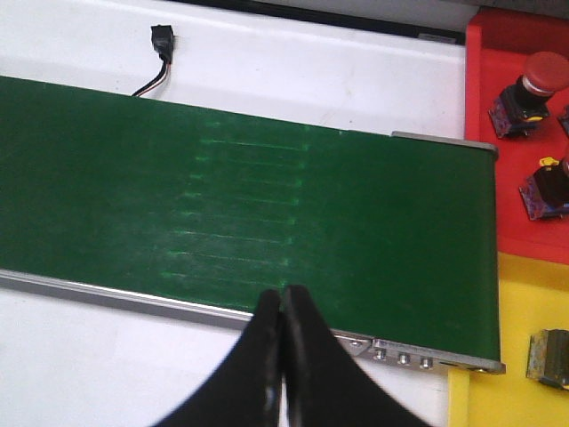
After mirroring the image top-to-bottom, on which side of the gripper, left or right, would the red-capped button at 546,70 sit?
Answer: right
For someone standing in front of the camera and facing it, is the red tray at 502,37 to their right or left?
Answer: left
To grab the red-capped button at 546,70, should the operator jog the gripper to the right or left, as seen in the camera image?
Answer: right
